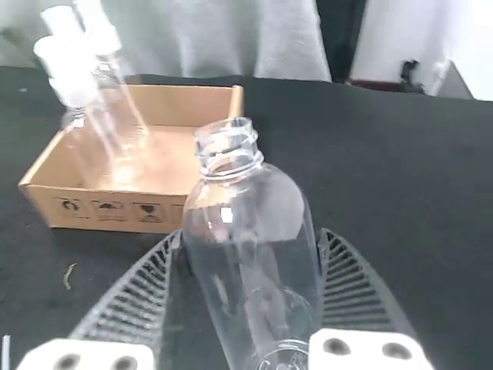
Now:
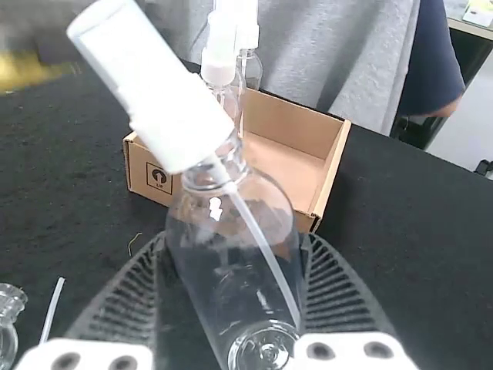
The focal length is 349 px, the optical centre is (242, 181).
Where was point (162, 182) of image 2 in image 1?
[76, 209]
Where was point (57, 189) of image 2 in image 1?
out of view
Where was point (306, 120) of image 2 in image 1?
[199, 97]
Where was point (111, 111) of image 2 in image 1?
[9, 154]
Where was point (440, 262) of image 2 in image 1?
[349, 184]
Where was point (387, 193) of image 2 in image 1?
[294, 137]
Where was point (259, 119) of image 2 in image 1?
[157, 111]
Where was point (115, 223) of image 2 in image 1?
[46, 263]
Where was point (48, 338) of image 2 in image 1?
out of view
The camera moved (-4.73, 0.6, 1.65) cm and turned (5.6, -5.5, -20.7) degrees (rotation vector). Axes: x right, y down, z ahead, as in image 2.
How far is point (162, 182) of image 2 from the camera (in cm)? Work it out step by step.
Same point in image 1: (76, 209)
Lens distortion: small
With the camera's turn undone = (76, 209) rotated by (-5.6, 5.5, 20.7) degrees = (109, 188)
Shift in x = 109 - 162 = -53 px
Pixels from centre = 109 - 242 = -133 px
Depth = (focal length × move right - pixels from centre × move ahead) / shift = (349 × (-4.73) - (-133) × 1.65) / (-53) = (-1650.77 - (-219.45)) / (-53) = -1431.32 / (-53) = 27.0 cm
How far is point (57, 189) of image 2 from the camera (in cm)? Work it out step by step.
Same point in image 1: out of view, so can't triangulate
Depth ≈ 27.4 cm
